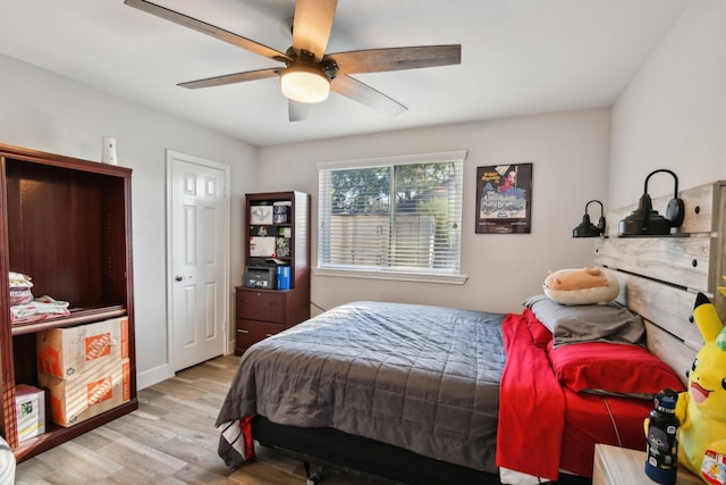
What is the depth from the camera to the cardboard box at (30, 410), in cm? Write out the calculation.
Edges: (22, 384), (22, 443)
Actual size across the line of sight ≈ 36.8 cm
Size in the image = 443 - 384 = 59 px
Focal length ≈ 320 px
Depth = focal length · actual size / size in the image = 320 · 36.8 / 59 = 199.6 cm
